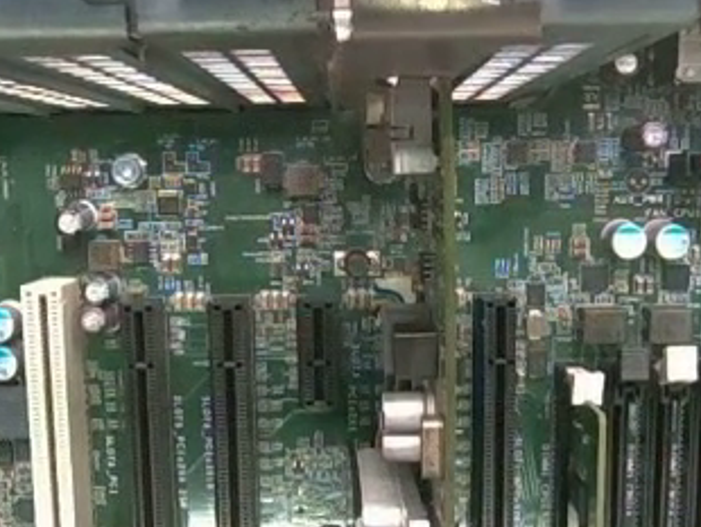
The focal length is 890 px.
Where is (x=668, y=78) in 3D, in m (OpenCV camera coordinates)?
(0.069, -0.040, 0.195)

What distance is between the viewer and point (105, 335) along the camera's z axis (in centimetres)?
20.9

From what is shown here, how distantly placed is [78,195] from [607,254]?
0.405ft

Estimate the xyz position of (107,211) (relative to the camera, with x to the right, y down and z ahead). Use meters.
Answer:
(-0.056, -0.012, 0.207)

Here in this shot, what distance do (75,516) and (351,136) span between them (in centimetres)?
10.8

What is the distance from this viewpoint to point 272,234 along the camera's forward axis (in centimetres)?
20.7

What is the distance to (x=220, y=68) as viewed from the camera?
0.427 ft

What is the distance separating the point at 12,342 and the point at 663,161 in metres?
0.156

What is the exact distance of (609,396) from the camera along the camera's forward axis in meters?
0.202

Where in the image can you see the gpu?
(403, 510)

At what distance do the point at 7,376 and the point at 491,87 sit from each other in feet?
0.416

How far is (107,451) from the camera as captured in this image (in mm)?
212

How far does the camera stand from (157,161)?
206 mm

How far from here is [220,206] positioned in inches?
8.15

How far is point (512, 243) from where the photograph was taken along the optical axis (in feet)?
0.679
